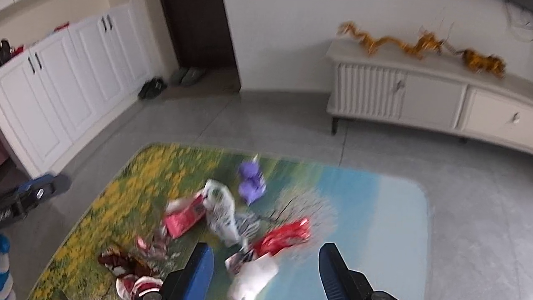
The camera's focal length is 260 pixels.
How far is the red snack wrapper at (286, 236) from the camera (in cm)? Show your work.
True size ≈ 6.9 cm
Opposite edges: (254, 250), (310, 226)
Size in the image = sqrt((310 - 254)^2 + (250 - 226)^2) = 61 px
Distance = focal length * true size / size in the image = 260 * 6.9 / 61 = 29.4 cm
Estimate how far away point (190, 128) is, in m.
1.505
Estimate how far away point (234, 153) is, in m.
0.462
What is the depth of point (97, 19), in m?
1.375
